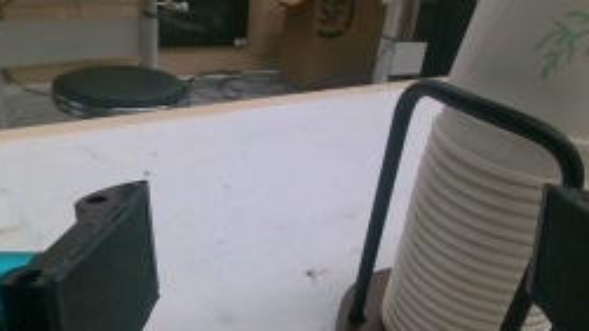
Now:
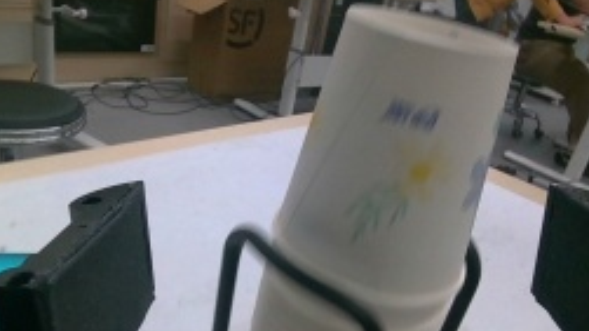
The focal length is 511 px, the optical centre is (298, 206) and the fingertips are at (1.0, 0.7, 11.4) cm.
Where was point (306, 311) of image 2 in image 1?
[481, 162]
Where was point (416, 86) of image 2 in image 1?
out of view
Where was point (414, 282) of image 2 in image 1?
out of view
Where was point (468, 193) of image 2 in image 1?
out of view
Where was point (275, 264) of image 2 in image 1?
[455, 106]
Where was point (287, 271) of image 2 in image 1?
[469, 110]
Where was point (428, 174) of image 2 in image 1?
out of view
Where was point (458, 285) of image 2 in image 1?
out of view
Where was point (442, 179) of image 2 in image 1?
out of view
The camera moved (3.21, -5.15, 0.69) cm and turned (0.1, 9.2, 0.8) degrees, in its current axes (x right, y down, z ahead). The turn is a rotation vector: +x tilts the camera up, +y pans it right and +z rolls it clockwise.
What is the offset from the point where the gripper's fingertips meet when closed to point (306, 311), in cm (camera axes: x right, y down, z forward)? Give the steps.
In image 1: (481, 162)
Lens distortion: small
Corrected for the turn = (481, 162) rotated by (-0.1, -9.2, -0.8) degrees = (392, 163)
Shift in y = 163 - 311 = -148 px
Pixels from centre = 163 - 206 = -43 px
Depth = (focal length × move down - pixels from centre × move ahead) / shift = (511 × (-5.15) - (-43) × 0.69) / (-148) = (-2631.65 - (-29.67)) / (-148) = -2601.98 / (-148) = 17.6 cm
Right of the camera = (x - centre x) × depth / focal length = (306 - 298) × 17.6 / 511 = 0.3 cm
Down from the camera = (y - centre y) × depth / focal length = (311 - 206) × 17.6 / 511 = 3.6 cm
From the fingertips = (right, down, depth) - fingertips = (0.3, 3.6, 17.6) - (1.0, 0.7, 11.4) = (-0.7, 2.9, 6.2) cm
Between the fingers? no
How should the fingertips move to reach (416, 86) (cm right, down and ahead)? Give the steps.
In image 1: out of view, so can't triangulate
Estimated depth ≈ 14.5 cm
Right of the camera = (x - centre x) × depth / focal length = (416 - 298) × 14.5 / 511 = 3.3 cm
Down from the camera = (y - centre y) × depth / focal length = (86 - 206) × 14.5 / 511 = -3.4 cm
From the fingertips = (right, down, depth) - fingertips = (3.3, -3.4, 14.5) - (1.0, 0.7, 11.4) = (2.3, -4.1, 3.1) cm
Between the fingers? no
